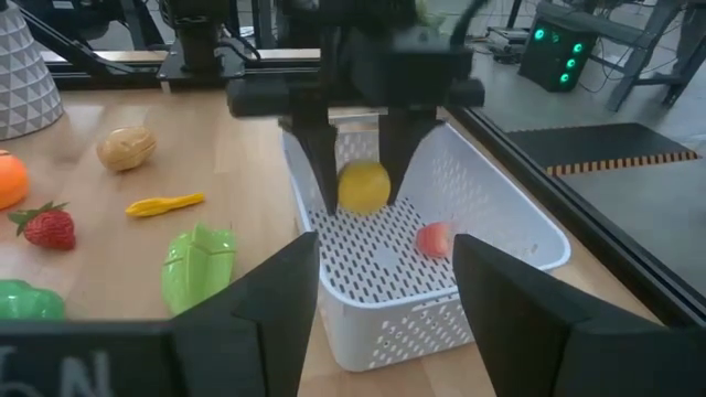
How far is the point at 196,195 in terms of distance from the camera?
343 mm

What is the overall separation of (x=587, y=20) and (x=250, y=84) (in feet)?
12.137

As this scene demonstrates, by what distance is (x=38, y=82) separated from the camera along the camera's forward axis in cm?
41.9

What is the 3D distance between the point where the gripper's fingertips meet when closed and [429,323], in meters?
0.108

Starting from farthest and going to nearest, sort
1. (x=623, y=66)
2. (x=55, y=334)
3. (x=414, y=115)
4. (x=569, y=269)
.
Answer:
(x=623, y=66), (x=569, y=269), (x=414, y=115), (x=55, y=334)

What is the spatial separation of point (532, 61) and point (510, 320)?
3.798 m

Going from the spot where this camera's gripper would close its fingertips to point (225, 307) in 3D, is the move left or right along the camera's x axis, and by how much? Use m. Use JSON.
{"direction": "left", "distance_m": 0.032}

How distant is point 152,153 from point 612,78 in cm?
375.4

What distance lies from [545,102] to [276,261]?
332.8 centimetres

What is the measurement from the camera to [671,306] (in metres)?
0.272

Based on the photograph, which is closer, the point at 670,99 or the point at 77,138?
the point at 77,138

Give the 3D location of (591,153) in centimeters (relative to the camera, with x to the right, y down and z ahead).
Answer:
(150.7, -27.0, 223.0)

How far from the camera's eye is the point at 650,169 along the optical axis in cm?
219.3

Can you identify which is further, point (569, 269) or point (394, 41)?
point (569, 269)

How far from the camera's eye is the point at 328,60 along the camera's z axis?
0.231 m

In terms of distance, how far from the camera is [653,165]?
7.329ft

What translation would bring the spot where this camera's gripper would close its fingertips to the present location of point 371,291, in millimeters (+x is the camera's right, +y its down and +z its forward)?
(5, 54, 168)

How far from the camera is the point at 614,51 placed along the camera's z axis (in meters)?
2.999

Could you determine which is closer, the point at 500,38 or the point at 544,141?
the point at 544,141

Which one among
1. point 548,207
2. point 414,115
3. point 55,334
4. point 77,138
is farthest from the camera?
point 77,138

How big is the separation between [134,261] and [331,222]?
166mm

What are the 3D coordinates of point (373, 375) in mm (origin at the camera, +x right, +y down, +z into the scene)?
(14, 115, 230)

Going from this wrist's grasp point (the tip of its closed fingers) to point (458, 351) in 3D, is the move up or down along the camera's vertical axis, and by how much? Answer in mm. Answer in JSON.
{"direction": "down", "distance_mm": 87}

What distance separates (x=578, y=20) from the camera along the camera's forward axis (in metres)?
2.981

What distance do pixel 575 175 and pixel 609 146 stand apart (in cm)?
49.6

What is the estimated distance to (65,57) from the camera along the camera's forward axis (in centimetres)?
50.0

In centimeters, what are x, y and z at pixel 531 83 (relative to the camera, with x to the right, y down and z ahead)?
(162.6, -102.7, 322.4)
